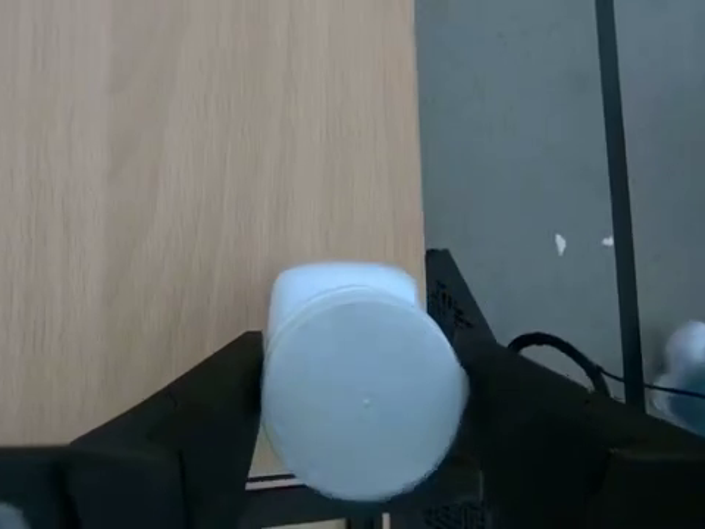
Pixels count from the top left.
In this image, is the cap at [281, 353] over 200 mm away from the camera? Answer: no
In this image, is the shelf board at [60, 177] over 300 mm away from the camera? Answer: no
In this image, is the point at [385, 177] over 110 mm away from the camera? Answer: yes
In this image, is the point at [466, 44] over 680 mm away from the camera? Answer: yes
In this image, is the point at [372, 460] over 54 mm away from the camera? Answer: yes
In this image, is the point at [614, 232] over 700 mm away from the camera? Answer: yes
